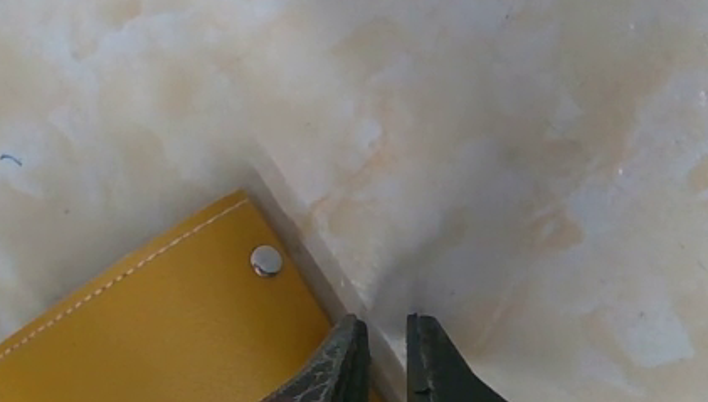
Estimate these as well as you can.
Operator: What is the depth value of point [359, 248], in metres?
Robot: ~0.152 metres
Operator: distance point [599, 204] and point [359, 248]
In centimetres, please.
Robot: ~5.0 centimetres
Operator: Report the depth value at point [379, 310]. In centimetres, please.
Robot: ~15.4 centimetres
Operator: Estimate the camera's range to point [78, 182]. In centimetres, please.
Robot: ~17.7 centimetres
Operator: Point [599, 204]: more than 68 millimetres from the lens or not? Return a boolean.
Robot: True
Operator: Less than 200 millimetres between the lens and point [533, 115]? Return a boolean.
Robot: True
